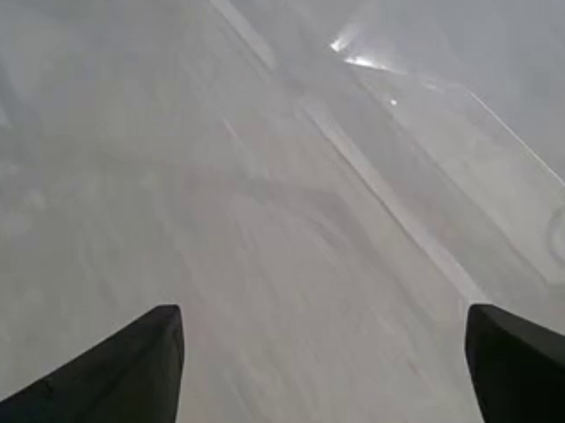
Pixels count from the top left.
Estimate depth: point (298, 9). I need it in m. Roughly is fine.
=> 0.25 m
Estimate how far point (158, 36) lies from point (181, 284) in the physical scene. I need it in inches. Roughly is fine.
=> 5 in
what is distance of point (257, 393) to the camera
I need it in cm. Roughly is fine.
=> 24 cm
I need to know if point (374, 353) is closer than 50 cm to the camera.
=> yes
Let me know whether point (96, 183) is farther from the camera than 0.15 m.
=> yes
